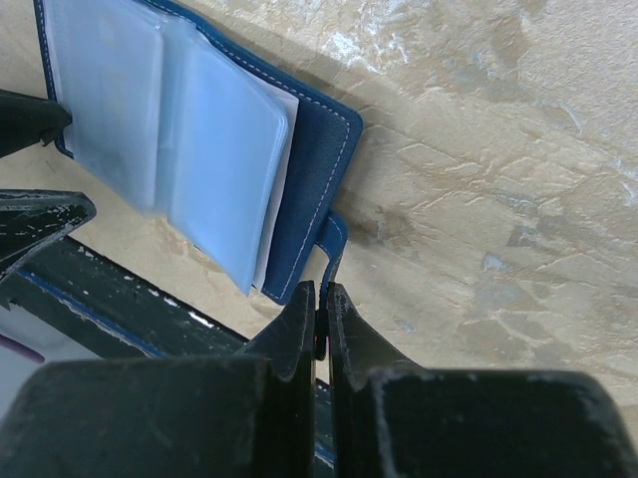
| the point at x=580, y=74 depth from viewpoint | 11.3cm |
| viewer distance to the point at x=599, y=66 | 11.0cm |
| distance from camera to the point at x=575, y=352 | 15.8cm |
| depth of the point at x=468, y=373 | 3.3cm |
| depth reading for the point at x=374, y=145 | 14.8cm |
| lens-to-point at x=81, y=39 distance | 16.1cm |
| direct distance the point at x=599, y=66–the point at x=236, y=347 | 22.2cm |
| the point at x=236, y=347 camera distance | 24.5cm |
